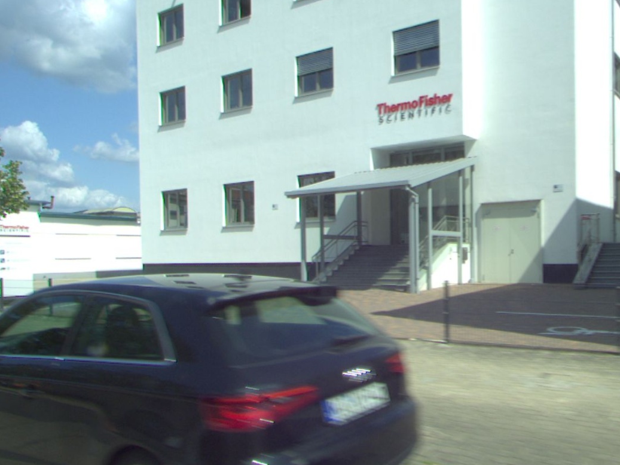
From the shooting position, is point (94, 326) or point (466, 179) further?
point (466, 179)

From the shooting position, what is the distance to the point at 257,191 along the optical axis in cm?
2488

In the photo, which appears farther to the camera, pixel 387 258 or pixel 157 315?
pixel 387 258

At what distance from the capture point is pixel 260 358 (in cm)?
446

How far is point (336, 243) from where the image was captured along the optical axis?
19.6 m

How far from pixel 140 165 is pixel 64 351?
27.6 m

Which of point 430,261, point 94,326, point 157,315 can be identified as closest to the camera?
point 157,315

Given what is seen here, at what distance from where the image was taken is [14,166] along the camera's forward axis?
21821 millimetres

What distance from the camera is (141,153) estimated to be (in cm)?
3007

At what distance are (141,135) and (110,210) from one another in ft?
60.1

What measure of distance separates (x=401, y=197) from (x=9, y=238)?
1297 centimetres

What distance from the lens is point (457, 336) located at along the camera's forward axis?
9128mm

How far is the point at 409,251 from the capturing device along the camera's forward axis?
756 inches

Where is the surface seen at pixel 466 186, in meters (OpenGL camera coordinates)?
(5.38, 1.54, -19.71)

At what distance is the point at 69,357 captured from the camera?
3.47 metres

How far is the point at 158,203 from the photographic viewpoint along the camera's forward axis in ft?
95.8

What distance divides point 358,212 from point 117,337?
17821mm

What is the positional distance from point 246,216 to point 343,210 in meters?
5.59

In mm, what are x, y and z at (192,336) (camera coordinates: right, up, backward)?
(-566, -492, -2964)

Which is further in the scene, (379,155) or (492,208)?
(379,155)

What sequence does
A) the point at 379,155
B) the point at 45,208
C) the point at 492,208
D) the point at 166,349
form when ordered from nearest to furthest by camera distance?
the point at 166,349, the point at 492,208, the point at 379,155, the point at 45,208

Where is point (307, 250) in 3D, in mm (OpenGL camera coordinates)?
(-64, -670, -22918)

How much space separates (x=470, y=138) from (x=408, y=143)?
215 cm
